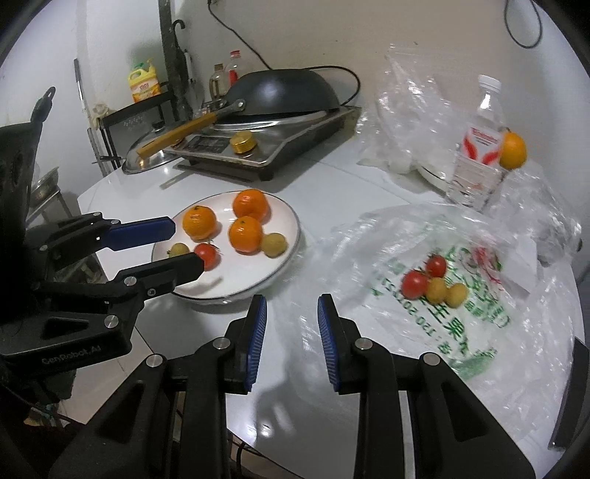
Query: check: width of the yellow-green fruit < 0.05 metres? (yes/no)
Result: Yes
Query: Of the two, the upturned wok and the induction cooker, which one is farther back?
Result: The upturned wok
